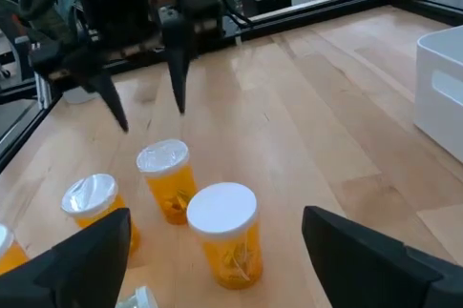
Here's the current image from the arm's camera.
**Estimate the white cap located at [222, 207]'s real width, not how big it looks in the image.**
about 0.045 m

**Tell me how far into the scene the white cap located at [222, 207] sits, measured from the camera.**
about 0.194 m

